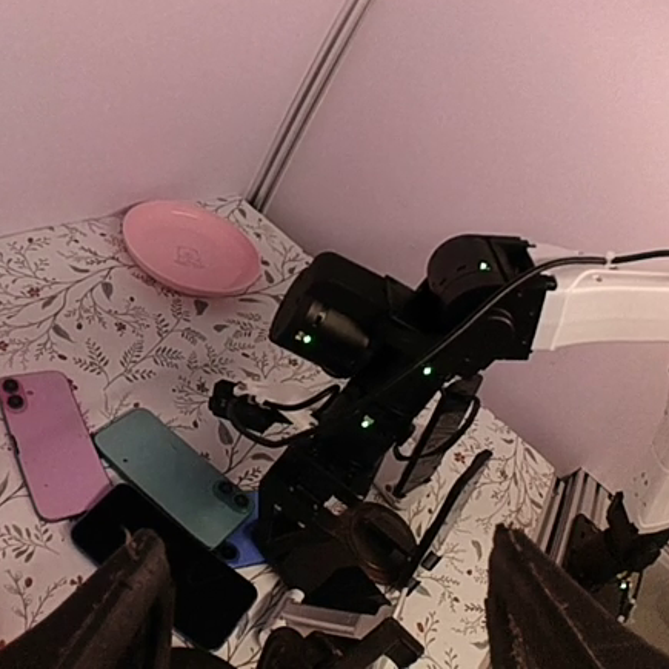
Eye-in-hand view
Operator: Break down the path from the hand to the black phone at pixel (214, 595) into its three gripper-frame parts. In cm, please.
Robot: 8.8 cm to the left, 27.7 cm down, 15.7 cm forward
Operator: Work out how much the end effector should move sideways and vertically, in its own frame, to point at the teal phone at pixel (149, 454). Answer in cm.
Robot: 15.8 cm to the left, 22.7 cm down
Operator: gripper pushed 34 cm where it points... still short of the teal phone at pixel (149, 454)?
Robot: nope
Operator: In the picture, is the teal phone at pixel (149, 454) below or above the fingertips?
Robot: above
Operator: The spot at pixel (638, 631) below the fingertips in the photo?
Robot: yep
